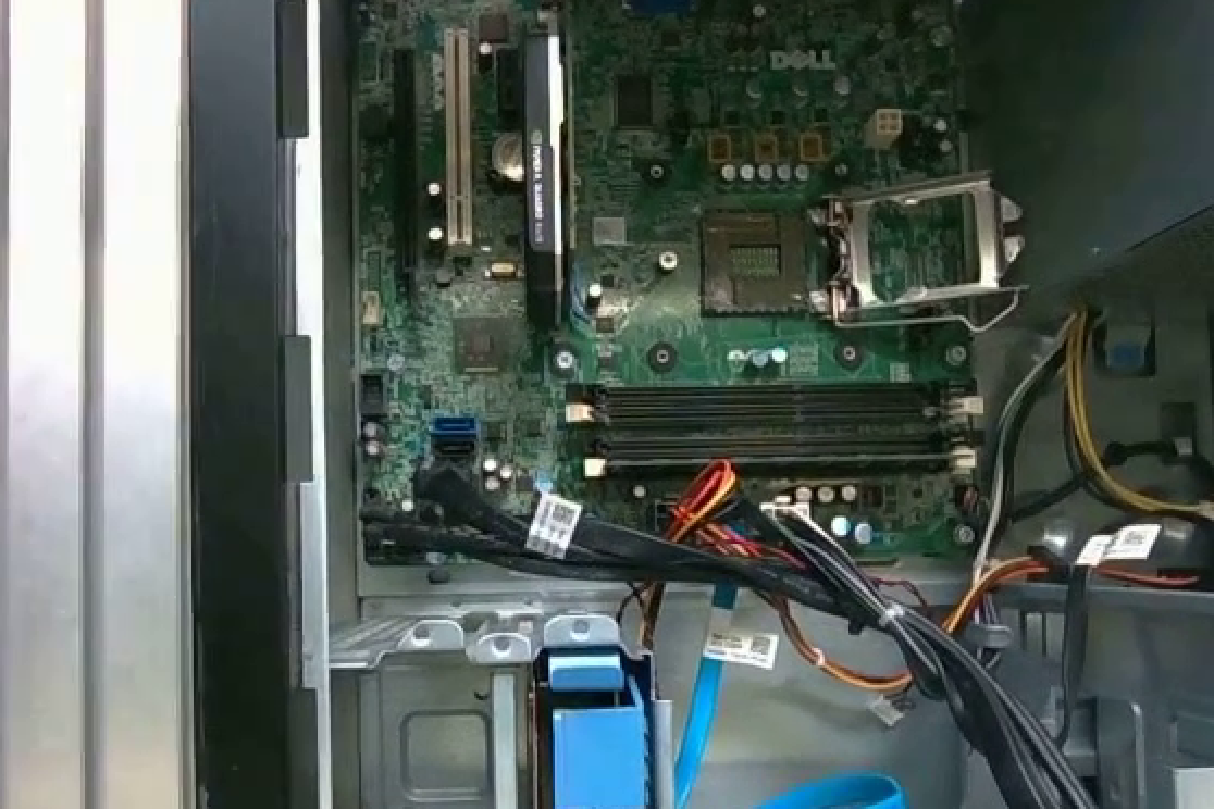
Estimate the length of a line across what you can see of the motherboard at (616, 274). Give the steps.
Real size: about 23.7 cm
Opposite edges: (357, 274), (973, 274)
Size in pixels = 973 - 357 = 616 px
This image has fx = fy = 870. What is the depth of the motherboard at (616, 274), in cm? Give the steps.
Depth = focal length * real size / size in pixels = 870 * 23.7 / 616 = 33.5 cm
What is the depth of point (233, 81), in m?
0.18
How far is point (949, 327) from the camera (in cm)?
34.3
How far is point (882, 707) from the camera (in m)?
0.35
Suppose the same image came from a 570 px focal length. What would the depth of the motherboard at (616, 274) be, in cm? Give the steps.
Depth = focal length * real size / size in pixels = 570 * 23.7 / 616 = 21.9 cm
